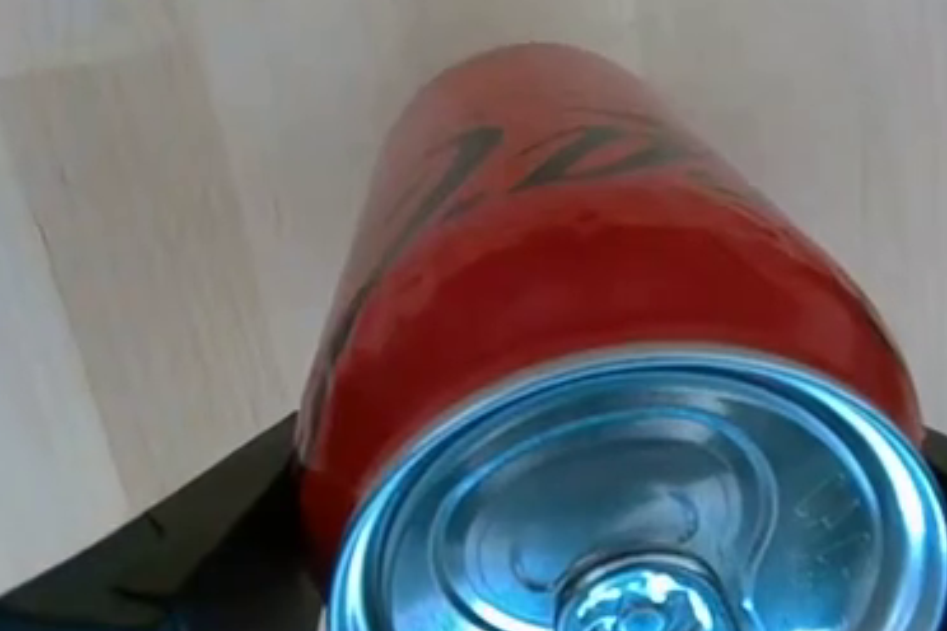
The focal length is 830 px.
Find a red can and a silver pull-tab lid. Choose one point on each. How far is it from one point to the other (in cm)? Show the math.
Red can: at (568, 250), depth ≈ 7.3 cm
Silver pull-tab lid: at (642, 576), depth ≈ 7.3 cm
Gap in the image plane ≈ 2.9 cm
Depth gap = 7.3 - 7.3 = 0.0 cm
Straight-line distance = √(gap in the image plane² + depth gap²) = √(2.9² + 0.0²) = 2.9 cm
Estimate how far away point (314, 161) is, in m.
0.18
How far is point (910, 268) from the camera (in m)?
0.19
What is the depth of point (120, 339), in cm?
19.3
